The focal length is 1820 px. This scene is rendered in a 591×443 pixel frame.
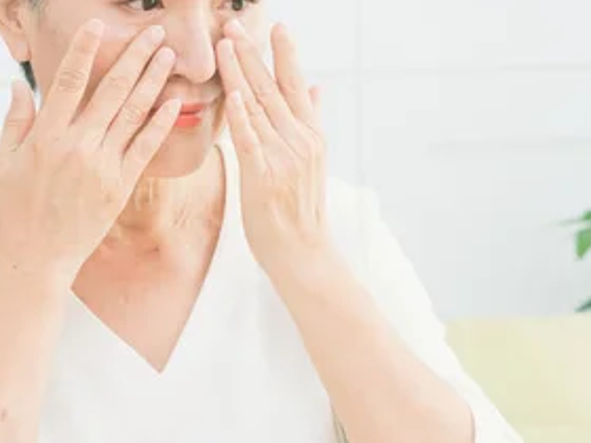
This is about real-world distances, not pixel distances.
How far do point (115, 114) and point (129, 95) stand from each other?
0.06 ft

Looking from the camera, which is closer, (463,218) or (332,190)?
(332,190)

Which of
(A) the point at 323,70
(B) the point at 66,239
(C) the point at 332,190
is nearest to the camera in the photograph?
(B) the point at 66,239

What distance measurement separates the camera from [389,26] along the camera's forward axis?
3.35m

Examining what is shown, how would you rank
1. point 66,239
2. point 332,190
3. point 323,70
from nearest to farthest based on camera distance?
1. point 66,239
2. point 332,190
3. point 323,70

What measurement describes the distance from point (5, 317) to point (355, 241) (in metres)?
0.36

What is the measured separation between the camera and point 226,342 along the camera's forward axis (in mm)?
1557

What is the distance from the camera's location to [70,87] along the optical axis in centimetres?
139

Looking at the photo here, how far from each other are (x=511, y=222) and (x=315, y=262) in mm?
2001

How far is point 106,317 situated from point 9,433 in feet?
0.75

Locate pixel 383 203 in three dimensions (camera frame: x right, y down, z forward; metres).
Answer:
(0.16, -0.03, 3.38)

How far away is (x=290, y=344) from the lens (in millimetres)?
1567

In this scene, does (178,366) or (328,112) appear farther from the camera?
(328,112)

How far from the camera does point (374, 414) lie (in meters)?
1.42

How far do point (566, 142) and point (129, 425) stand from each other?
205 centimetres

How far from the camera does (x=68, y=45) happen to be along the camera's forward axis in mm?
1489

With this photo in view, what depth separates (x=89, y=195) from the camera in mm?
1377

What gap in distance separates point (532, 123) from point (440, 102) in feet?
0.62

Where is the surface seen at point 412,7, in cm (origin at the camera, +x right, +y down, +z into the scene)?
(22, -40, 335)

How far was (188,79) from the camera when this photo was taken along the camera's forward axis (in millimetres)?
1452

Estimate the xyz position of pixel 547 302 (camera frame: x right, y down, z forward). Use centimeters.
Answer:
(48, 16, 347)

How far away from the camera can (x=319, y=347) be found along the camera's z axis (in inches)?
57.0
